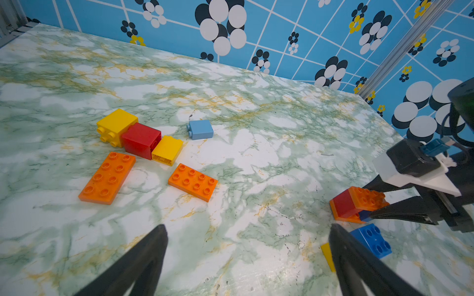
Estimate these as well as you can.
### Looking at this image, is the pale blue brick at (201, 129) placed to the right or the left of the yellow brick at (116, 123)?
right

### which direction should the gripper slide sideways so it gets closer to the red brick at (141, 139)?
left

